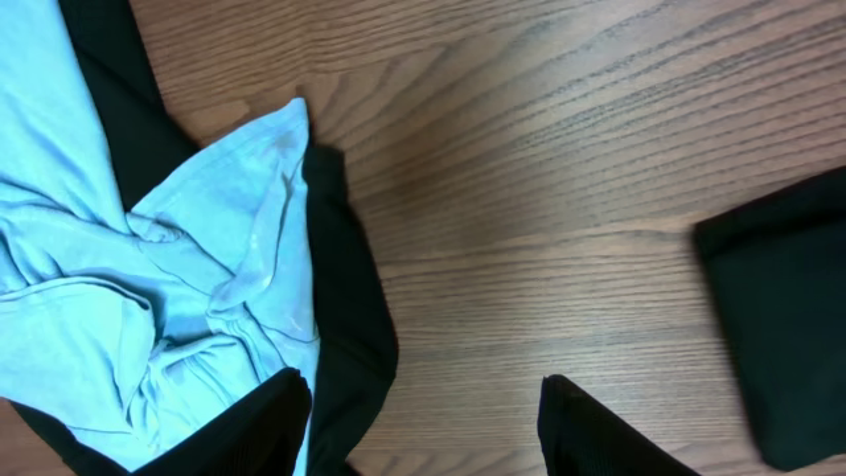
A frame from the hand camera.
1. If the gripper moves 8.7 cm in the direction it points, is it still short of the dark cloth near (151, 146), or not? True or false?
True.
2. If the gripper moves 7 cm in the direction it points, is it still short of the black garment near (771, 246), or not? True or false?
True.
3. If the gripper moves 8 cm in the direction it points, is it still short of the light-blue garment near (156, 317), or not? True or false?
True.
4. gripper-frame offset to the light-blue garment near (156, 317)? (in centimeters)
Shift 20 cm left, 12 cm down and 19 cm forward.
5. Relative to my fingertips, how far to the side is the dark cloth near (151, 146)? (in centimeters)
18 cm left, roughly.
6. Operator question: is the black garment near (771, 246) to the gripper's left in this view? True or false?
False.
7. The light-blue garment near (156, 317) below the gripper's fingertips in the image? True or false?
False.
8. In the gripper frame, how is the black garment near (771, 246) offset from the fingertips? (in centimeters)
The hand-frame displacement from the fingertips to the black garment near (771, 246) is 20 cm right, 4 cm down and 15 cm forward.
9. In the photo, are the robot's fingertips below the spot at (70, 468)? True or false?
False.
